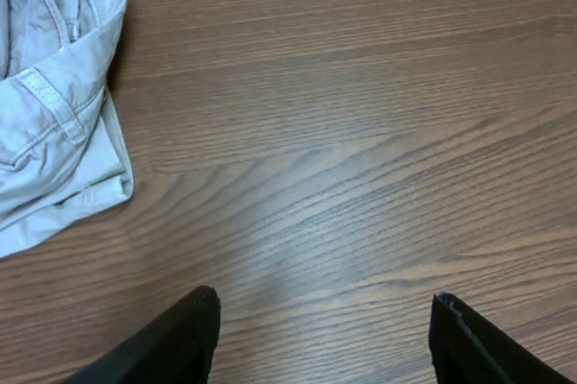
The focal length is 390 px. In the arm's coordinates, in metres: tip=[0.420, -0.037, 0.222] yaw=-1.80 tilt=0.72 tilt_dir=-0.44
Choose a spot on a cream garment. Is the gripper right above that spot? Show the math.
Cream garment: at (38, 171)
Spot straight below the gripper: (272, 280)
Gap right in the picture ~ -0.154 m
Gap up in the picture ~ 0.066 m
Picture right, in the arm's axes = (cos(yaw), sin(yaw)) = (cos(-1.80), sin(-1.80)) = (-0.227, -0.974)
Picture up, in the arm's axes = (-sin(yaw), cos(yaw)) = (0.974, -0.227)
Move = gap right * picture right + gap up * picture up = -0.154 * (-0.227, -0.974) + 0.066 * (0.974, -0.227) = (0.099, 0.135) m
Goal = tip + move = (0.420, -0.037) + (0.099, 0.135) = (0.519, 0.098) m
Distance to move = sqrt(0.099**2 + 0.135**2) = 0.167 m
Lined up (within 0.02 m)? 0.167 >= 0.02, so no
